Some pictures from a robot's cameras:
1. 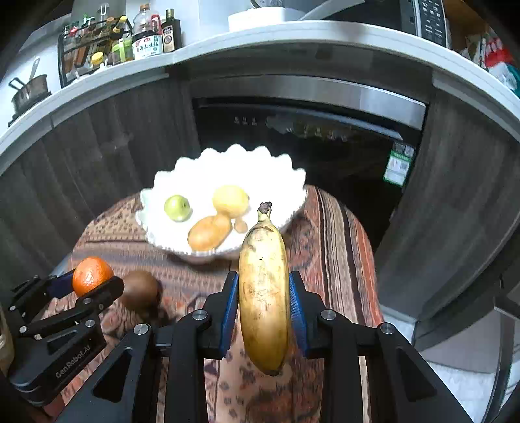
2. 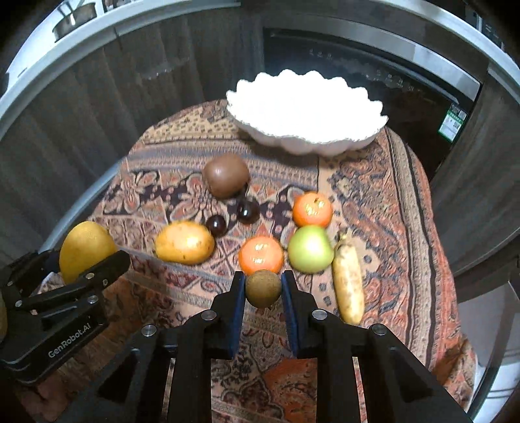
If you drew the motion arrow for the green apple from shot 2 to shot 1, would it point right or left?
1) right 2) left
2)
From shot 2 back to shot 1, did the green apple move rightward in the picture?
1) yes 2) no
2)
